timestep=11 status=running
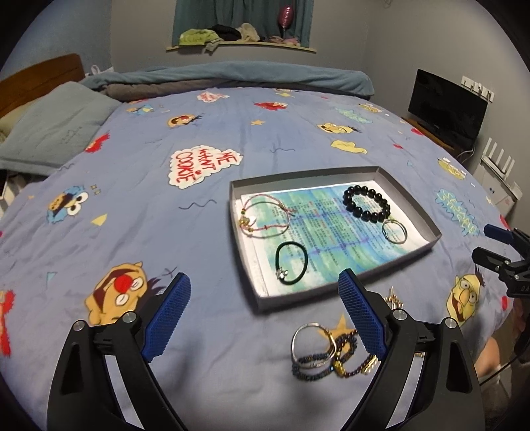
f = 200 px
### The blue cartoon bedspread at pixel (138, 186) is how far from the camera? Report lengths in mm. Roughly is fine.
324 millimeters

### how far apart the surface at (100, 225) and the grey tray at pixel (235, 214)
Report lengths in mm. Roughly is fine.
230 millimeters

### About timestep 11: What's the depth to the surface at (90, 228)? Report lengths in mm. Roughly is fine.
247 millimeters

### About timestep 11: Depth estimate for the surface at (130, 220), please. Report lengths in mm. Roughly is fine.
268 millimeters

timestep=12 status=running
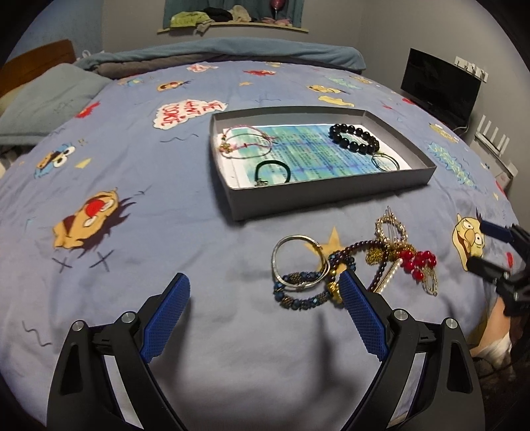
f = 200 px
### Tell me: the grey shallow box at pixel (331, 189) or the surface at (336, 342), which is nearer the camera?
The surface at (336, 342)

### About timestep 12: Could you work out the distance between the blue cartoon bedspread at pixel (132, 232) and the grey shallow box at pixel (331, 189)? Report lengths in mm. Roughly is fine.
185 millimeters

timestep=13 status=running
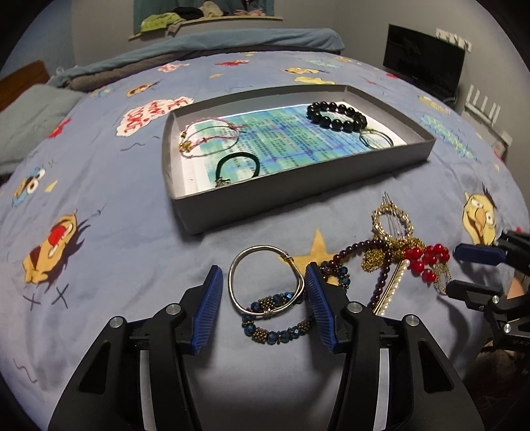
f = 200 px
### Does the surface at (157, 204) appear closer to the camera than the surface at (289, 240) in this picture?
Nope

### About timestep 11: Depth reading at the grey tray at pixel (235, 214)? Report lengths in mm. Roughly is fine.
267 millimeters

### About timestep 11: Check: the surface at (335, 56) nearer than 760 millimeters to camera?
Nope

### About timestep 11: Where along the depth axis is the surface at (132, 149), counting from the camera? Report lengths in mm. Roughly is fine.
421 millimeters

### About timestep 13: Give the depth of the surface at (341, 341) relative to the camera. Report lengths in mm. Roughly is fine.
61 millimeters

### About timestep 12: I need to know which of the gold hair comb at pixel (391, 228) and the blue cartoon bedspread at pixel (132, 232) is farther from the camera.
The gold hair comb

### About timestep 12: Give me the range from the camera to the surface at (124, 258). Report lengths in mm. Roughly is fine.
136 millimeters

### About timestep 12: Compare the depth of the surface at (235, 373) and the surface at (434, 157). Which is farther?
The surface at (434, 157)

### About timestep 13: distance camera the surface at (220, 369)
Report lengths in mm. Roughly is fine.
89 millimeters

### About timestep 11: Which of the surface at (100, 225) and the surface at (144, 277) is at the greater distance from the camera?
The surface at (100, 225)

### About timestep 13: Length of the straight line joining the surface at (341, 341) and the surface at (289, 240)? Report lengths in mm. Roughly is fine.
82 millimeters

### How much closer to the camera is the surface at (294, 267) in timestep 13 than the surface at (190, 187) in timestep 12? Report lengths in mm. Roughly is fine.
78 millimeters

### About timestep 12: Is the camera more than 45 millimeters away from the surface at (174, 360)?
Yep

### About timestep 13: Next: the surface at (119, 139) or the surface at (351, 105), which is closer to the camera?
The surface at (119, 139)

